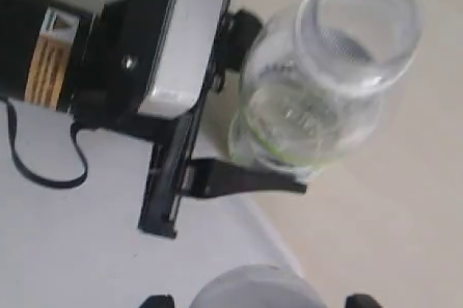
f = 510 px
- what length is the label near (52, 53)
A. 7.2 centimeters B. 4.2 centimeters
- B
